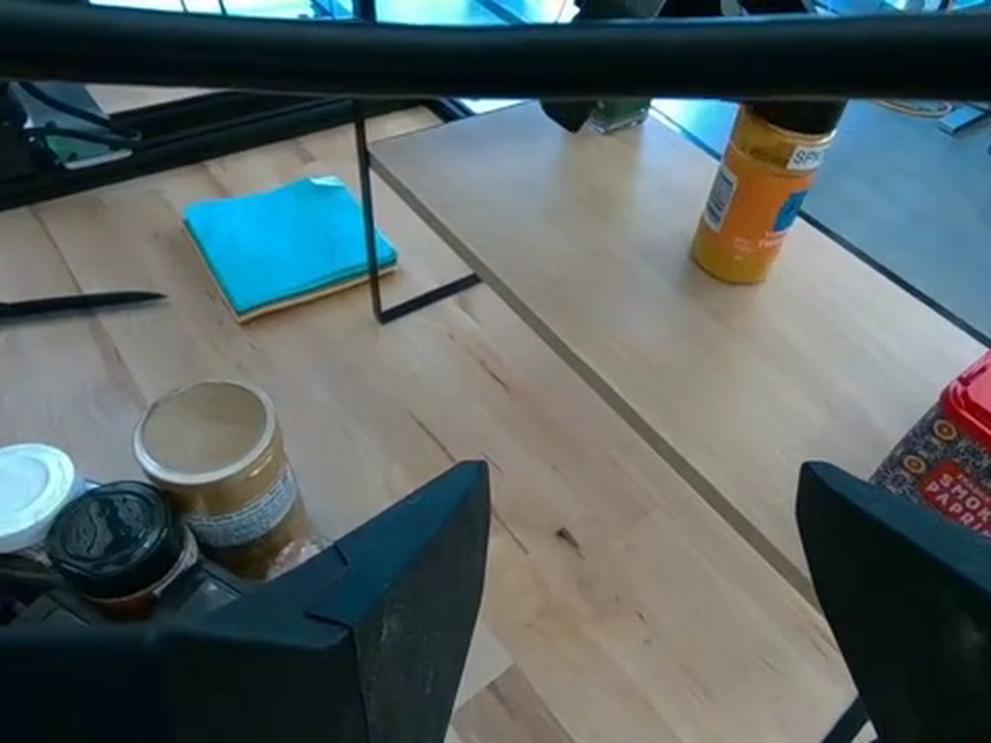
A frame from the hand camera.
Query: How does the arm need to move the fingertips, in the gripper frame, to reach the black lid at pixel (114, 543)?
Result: 20.0 cm to the left, 10.2 cm down and 12.9 cm forward
